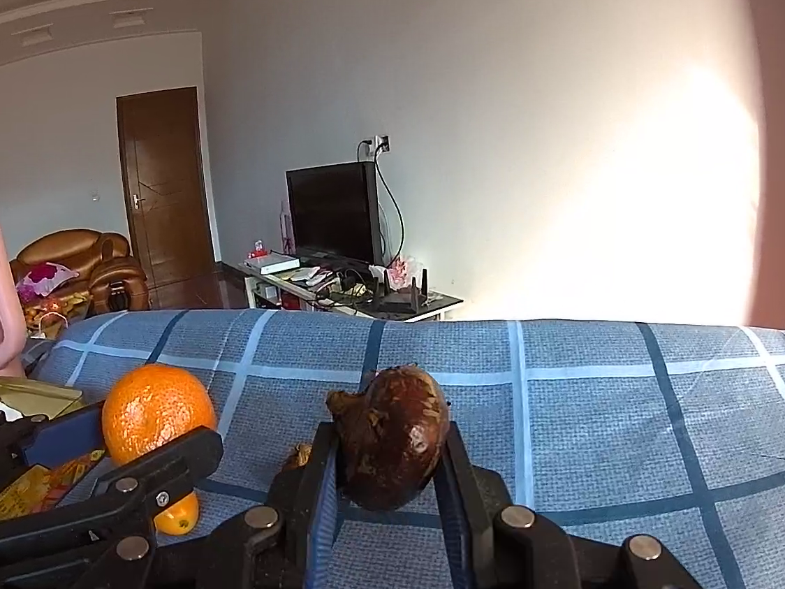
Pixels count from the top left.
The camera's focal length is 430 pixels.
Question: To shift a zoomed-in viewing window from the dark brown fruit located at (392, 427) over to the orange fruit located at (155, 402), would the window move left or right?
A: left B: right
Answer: A

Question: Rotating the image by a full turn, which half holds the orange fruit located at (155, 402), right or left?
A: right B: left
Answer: B

